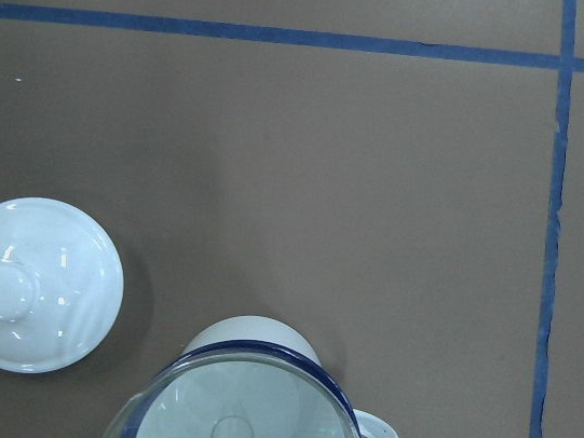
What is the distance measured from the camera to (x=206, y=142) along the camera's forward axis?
323 millimetres

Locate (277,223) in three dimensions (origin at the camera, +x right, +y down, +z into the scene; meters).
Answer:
(-0.009, 0.003, 0.325)

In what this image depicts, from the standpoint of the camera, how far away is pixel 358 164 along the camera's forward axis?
0.33 meters

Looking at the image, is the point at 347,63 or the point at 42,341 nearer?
the point at 42,341

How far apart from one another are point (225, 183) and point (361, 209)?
9.0 centimetres

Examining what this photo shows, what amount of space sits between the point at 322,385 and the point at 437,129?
0.626 ft

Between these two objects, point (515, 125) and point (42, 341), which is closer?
point (42, 341)

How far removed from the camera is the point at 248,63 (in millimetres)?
325

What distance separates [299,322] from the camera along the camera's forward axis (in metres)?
0.32

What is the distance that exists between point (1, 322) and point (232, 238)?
14.2cm

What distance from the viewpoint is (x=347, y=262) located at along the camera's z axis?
327mm

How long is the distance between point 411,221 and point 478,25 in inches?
5.40

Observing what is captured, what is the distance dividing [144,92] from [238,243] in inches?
4.45

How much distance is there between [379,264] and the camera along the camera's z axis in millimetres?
328

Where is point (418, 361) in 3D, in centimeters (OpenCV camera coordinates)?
(8.3, 9.4, 32.8)

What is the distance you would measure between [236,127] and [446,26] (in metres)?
0.15

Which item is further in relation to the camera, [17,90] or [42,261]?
[17,90]

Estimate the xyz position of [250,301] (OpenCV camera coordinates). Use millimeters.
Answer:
(-26, 53, 323)

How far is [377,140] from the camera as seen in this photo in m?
0.33

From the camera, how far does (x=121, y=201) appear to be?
1.051ft

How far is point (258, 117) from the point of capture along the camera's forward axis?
1.067 feet
